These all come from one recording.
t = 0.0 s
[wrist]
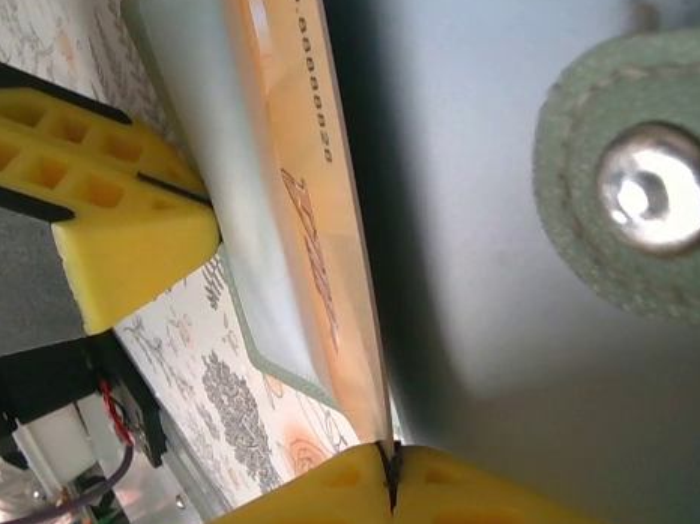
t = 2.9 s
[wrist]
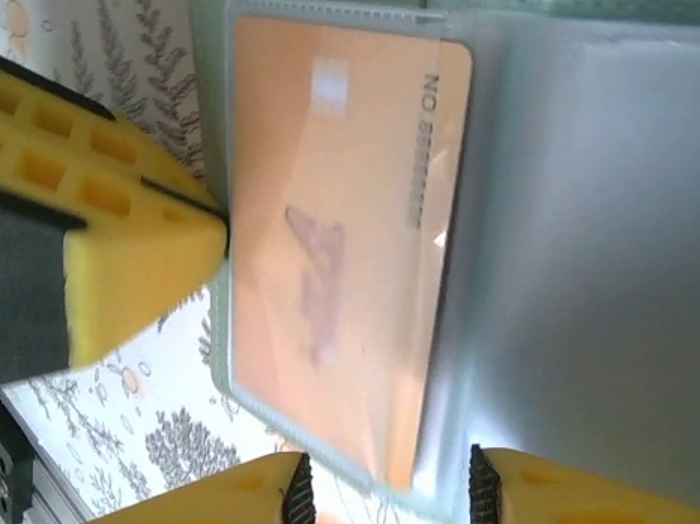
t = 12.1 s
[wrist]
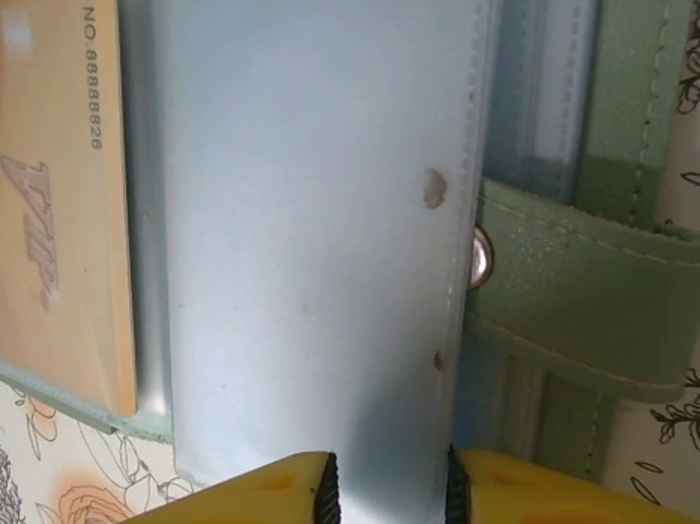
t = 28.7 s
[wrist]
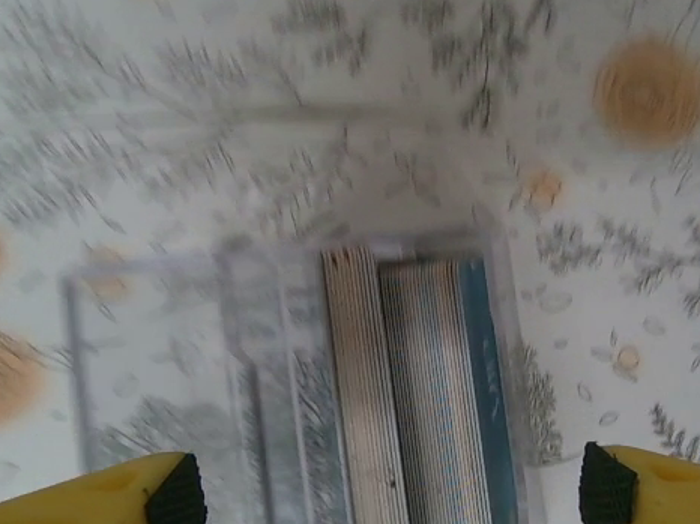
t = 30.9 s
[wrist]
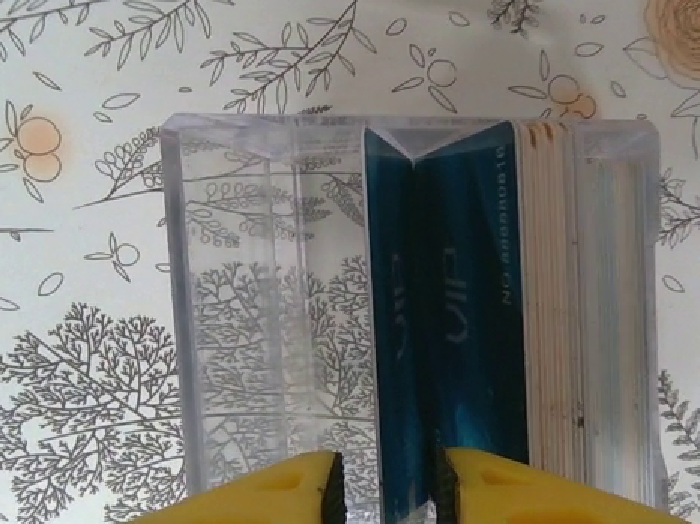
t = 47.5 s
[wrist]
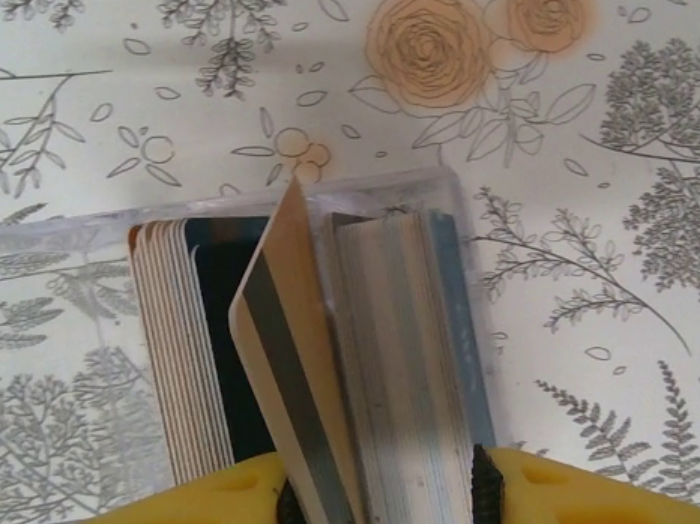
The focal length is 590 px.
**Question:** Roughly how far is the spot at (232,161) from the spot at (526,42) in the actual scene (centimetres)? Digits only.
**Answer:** 10.0

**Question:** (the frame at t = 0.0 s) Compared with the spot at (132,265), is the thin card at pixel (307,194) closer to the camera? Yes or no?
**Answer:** Yes

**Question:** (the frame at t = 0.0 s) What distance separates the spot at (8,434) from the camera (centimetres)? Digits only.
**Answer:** 37.9

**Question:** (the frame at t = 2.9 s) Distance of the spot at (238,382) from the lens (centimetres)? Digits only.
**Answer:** 15.4

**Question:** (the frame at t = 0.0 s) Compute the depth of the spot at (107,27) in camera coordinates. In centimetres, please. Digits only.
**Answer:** 18.7

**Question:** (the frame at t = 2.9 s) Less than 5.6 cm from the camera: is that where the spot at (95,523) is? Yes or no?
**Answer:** No

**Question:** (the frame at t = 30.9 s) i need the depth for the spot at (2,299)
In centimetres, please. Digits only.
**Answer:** 15.3

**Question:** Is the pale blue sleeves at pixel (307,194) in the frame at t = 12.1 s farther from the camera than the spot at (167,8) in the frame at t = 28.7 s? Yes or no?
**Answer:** No

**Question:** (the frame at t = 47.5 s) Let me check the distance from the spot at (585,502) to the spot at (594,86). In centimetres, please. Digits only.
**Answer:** 15.3

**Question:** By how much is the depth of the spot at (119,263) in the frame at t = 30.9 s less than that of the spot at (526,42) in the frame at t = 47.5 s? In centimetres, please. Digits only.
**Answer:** 2.6

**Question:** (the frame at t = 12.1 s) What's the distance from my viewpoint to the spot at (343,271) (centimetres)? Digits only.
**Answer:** 8.8

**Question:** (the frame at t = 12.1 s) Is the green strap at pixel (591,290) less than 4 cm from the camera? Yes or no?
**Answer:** No

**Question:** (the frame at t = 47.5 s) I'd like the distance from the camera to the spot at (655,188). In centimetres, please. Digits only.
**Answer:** 18.8

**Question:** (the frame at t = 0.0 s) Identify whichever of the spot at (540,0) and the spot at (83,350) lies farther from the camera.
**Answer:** spot at (83,350)

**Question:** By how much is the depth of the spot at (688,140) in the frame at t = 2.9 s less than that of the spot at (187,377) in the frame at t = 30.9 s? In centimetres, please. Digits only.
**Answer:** 8.6

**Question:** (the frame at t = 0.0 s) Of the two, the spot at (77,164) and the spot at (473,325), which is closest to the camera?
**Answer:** spot at (473,325)

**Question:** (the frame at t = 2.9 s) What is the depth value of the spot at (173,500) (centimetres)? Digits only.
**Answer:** 7.4

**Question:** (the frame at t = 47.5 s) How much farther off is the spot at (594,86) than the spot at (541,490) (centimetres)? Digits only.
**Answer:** 11.2

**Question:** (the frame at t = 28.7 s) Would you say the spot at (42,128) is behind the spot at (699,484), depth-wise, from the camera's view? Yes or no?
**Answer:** Yes

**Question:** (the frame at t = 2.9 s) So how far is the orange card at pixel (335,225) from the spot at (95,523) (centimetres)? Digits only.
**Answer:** 6.2

